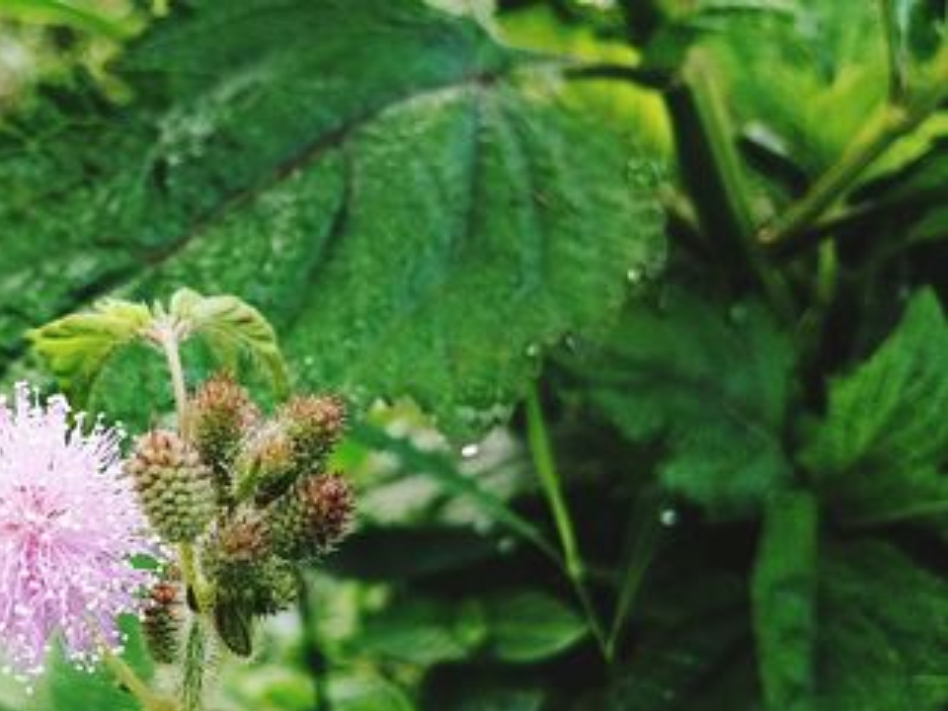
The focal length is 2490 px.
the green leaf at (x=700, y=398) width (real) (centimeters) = 2.0
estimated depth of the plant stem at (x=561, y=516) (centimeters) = 21.5
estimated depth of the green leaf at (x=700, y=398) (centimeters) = 22.0
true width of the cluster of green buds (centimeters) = 1.5
